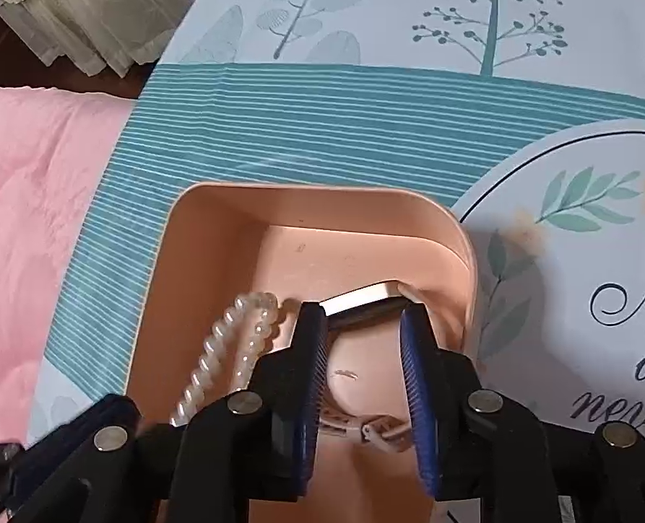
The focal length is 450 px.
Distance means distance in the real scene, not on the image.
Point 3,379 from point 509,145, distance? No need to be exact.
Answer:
I'd say 67 centimetres.
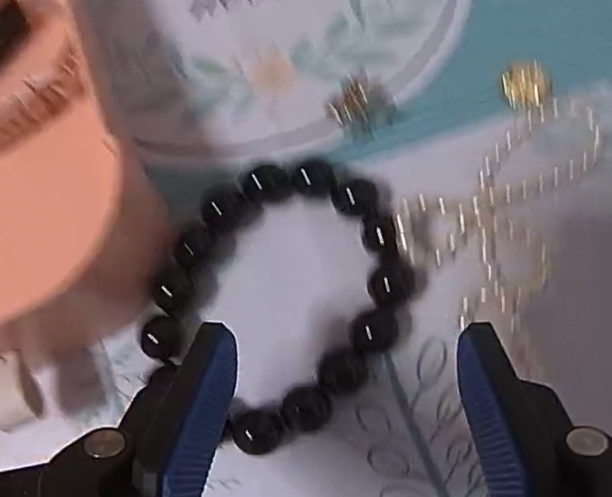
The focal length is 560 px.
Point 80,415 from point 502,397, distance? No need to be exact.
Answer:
I'd say 14 centimetres.
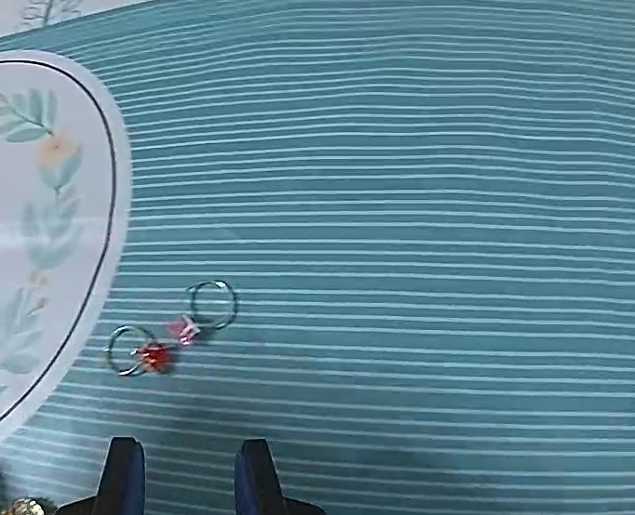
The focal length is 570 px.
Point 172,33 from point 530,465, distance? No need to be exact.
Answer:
I'd say 21 centimetres.
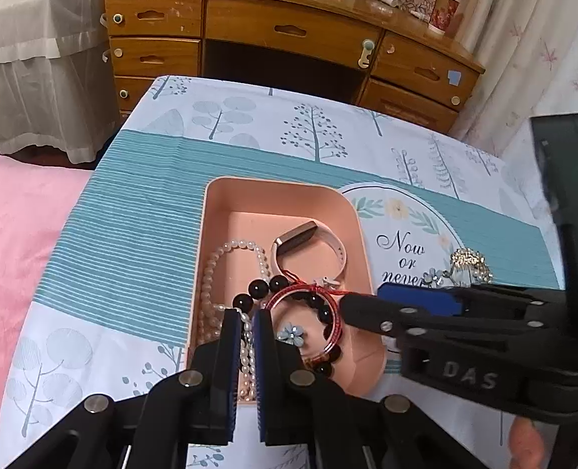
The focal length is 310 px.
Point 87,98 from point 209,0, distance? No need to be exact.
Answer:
I'd say 59 centimetres.
